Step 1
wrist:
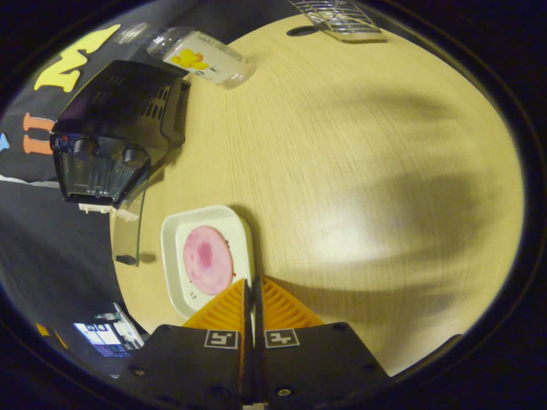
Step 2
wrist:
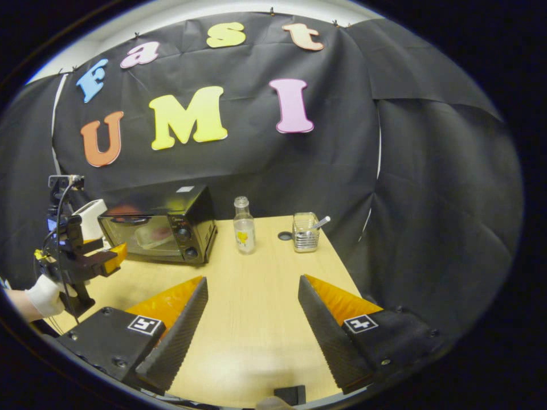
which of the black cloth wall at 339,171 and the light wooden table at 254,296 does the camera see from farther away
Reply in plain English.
I'd go with the black cloth wall.
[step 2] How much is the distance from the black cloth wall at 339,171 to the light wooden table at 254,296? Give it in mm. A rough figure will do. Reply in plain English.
Roughly 715 mm.
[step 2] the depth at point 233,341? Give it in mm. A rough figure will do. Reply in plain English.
Looks like 249 mm.
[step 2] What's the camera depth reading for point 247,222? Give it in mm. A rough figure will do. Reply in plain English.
Estimated at 498 mm.
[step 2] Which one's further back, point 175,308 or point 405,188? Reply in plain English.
The farther one is point 405,188.
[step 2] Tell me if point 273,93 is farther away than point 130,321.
yes
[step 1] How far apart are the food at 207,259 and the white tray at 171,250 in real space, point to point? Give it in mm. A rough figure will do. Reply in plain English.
The distance is about 70 mm.
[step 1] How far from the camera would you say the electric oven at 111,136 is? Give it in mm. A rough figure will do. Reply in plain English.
132 mm or so.
